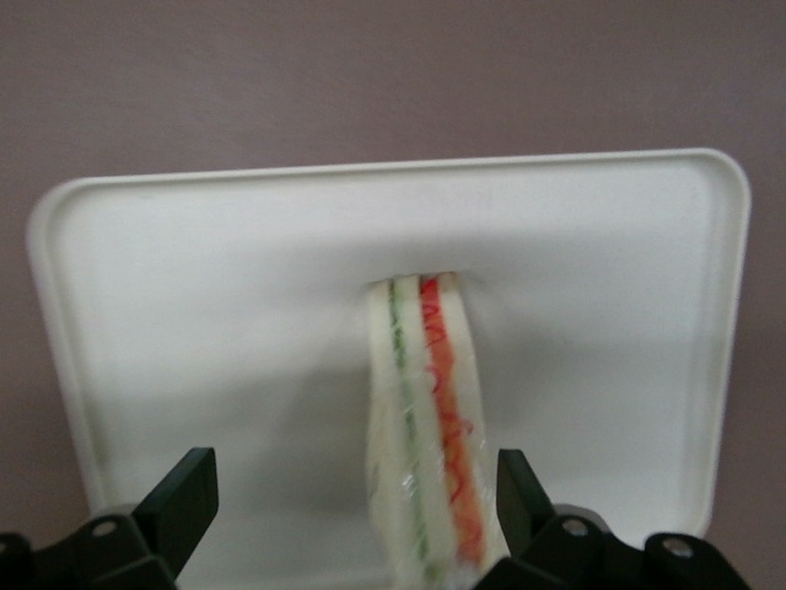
fingertips—the sandwich seen at (425, 418) distance? A rough figure will do.
Answer: 5 centimetres
How far left/right, up/down and in/out from the fingertips is the cream tray seen at (220, 321)? A rough figure will do.
Answer: Left: 8 centimetres / up: 2 centimetres / forward: 11 centimetres
